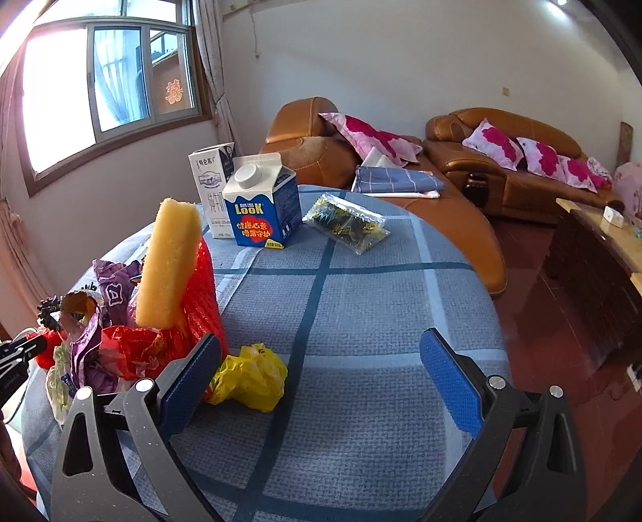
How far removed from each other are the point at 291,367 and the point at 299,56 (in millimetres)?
2639

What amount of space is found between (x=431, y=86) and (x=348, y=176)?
1679 mm

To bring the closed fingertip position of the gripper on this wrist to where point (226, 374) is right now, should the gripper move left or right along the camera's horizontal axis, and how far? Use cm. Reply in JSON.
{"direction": "left", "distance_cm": 5.1}

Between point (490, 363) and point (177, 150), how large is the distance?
85.64 inches

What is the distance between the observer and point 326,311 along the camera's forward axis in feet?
0.668

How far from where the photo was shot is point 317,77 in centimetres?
189.7

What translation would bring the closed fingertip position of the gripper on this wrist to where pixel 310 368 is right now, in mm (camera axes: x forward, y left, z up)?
(32, 6, -36)

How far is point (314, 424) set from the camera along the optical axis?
0.415ft

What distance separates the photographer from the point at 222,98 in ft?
6.252

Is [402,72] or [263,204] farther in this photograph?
[402,72]

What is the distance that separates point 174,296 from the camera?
0.140 metres

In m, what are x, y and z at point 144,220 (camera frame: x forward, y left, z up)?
(1.383, 1.191, 0.293)

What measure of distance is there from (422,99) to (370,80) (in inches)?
21.11

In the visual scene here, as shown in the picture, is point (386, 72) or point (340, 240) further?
point (386, 72)

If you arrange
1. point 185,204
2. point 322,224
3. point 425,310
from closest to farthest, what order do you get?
1. point 185,204
2. point 425,310
3. point 322,224

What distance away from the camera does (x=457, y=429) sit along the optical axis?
101 millimetres

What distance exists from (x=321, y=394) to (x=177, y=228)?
0.467 ft

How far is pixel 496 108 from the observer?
64.53 inches

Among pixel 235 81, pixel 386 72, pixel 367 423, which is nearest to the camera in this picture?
pixel 367 423

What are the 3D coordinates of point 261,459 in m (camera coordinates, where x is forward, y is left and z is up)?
(0.108, 0.033, -0.114)

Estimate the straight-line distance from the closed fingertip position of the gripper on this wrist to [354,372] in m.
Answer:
0.049

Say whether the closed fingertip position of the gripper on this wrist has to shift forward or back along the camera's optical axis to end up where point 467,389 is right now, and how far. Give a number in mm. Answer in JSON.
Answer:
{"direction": "back", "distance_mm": 64}

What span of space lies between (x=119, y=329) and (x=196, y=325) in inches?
2.03

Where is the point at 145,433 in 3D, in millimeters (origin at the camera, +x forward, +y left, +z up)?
(41, 45, -45)

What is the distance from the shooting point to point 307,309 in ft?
0.685

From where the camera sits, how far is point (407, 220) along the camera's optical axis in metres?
0.303

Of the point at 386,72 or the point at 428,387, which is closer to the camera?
the point at 428,387
